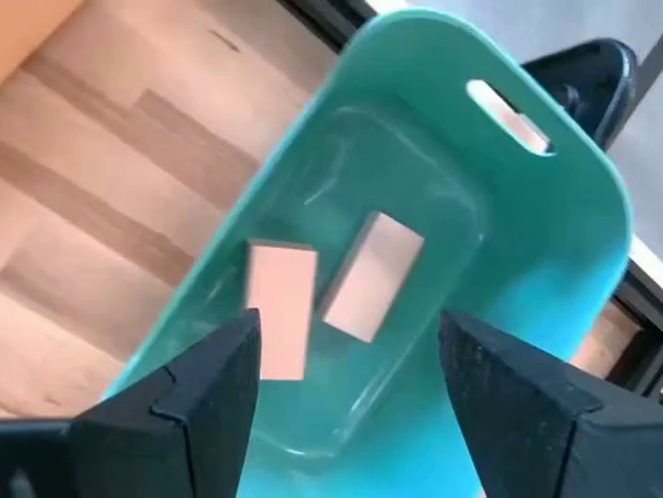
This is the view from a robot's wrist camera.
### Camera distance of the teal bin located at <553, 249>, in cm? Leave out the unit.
21.6

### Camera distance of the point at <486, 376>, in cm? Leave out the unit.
8.3

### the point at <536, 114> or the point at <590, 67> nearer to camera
point at <536, 114>

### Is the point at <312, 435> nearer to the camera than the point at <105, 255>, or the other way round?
point at <105, 255>

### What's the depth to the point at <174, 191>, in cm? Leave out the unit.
21.0

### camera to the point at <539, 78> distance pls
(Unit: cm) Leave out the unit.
26.3

